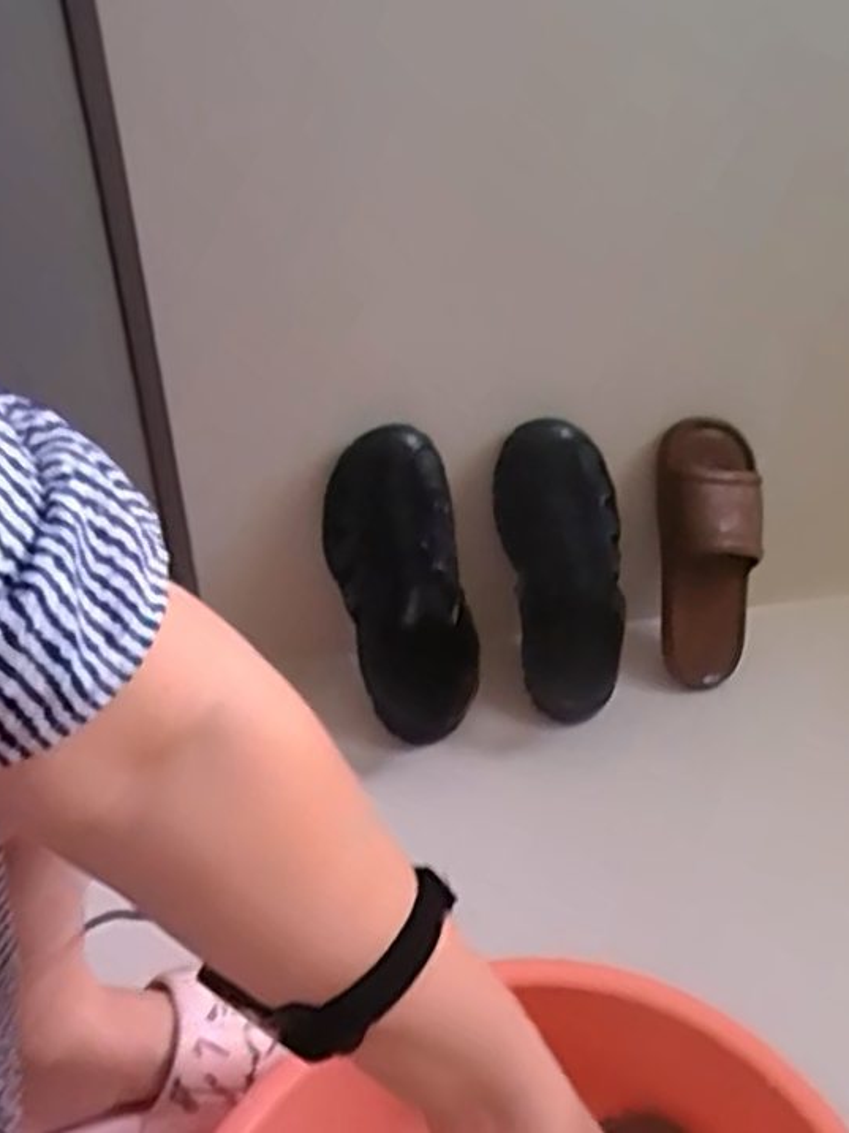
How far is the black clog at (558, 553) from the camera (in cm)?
97.3
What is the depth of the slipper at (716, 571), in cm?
105.1
